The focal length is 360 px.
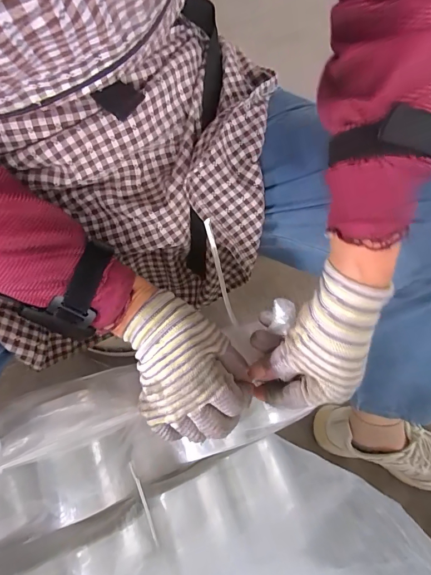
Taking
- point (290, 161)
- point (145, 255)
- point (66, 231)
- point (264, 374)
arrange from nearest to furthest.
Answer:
point (66, 231) → point (264, 374) → point (290, 161) → point (145, 255)

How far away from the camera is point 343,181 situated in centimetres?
25.1

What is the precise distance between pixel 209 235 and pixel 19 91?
0.655ft

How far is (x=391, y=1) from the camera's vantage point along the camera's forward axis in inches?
8.18

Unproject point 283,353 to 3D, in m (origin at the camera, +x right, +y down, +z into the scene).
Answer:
(0.056, 0.054, 0.296)

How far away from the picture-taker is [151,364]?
0.984 ft

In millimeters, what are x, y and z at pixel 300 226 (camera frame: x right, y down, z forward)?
(87, -63, 364)

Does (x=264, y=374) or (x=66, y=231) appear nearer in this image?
(x=66, y=231)

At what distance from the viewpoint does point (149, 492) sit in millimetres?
323

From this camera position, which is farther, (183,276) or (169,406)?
(183,276)

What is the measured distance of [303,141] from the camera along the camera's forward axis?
348 mm

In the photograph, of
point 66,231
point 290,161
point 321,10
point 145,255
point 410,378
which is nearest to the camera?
point 66,231

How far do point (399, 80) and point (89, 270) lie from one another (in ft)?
0.831

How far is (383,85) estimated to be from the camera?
8.27 inches

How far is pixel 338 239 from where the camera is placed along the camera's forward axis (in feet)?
0.842

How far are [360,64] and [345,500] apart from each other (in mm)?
302

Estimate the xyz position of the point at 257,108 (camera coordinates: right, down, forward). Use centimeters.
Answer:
(4.1, -17.5, 34.6)

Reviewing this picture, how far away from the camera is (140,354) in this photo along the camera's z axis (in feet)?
1.056

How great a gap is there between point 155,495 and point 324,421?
42.4 cm

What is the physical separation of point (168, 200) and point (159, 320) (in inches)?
4.34

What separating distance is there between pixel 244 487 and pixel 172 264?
24.0 cm

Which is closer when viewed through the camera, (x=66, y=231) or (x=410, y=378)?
(x=66, y=231)

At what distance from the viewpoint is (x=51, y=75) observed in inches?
7.87
